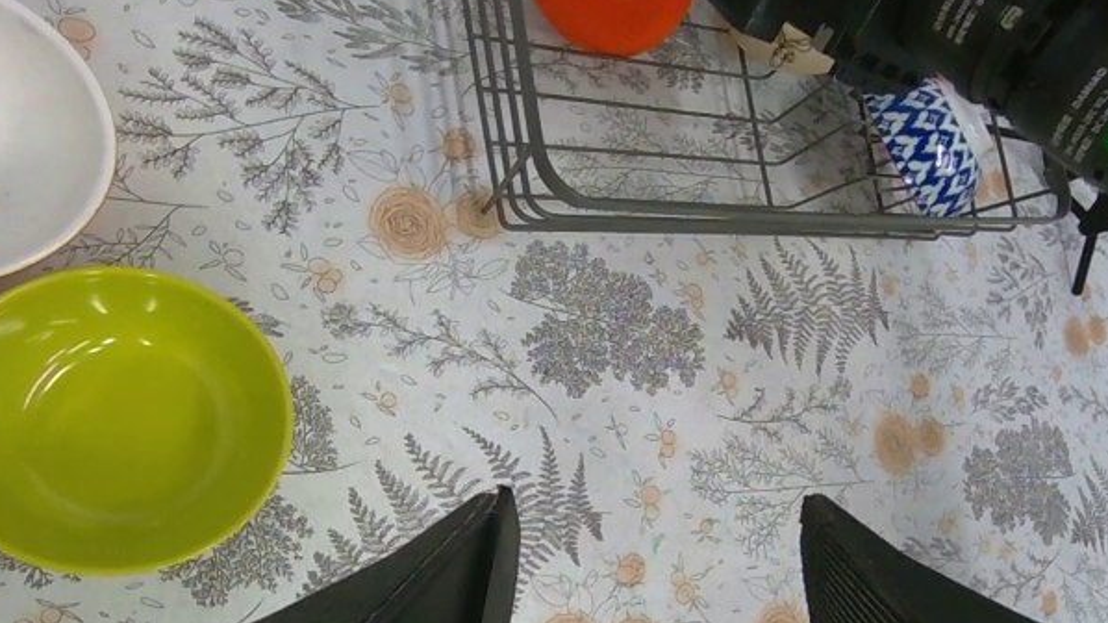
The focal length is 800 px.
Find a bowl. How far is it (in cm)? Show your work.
Location: (108, 423)
Endpoints: (106, 267), (106, 573)
Size in the image = 573 - 267 = 306 px
True size ≈ 11.2 cm
Depth = focal length * true size / size in the image = 800 * 11.2 / 306 = 29.3 cm
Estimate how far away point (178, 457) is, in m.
0.33
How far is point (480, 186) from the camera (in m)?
0.44
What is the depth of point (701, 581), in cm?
47.4
